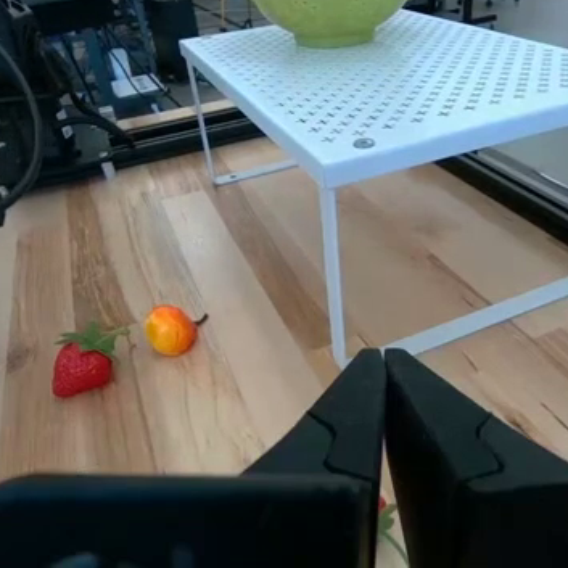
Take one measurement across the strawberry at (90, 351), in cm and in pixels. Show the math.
Actual size ≈ 4.3 cm
Edges: (82, 391), (96, 323)
Size in the image = √((96 − 82)² + (391 − 323)²) = 69 px
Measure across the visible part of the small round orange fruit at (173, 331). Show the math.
Actual size ≈ 3.3 cm
Edges: (144, 323), (195, 338)
Size in the image = √((195 − 144)² + (338 − 323)²) = 53 px
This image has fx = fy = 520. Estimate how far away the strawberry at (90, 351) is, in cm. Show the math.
Distance = focal length × actual size ÷ size in the image = 520 × 4.3 ÷ 69 = 32.4 cm
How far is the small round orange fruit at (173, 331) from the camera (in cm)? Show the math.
Distance = focal length × actual size ÷ size in the image = 520 × 3.3 ÷ 53 = 32.4 cm
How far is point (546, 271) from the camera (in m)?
0.384
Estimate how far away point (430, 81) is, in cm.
31.3
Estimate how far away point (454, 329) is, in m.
0.336
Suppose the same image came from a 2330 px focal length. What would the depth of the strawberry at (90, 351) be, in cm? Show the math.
Distance = focal length × actual size ÷ size in the image = 2330 × 4.3 ÷ 69 = 145.2 cm
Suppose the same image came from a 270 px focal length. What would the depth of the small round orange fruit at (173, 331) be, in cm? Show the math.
Distance = focal length × actual size ÷ size in the image = 270 × 3.3 ÷ 53 = 16.8 cm
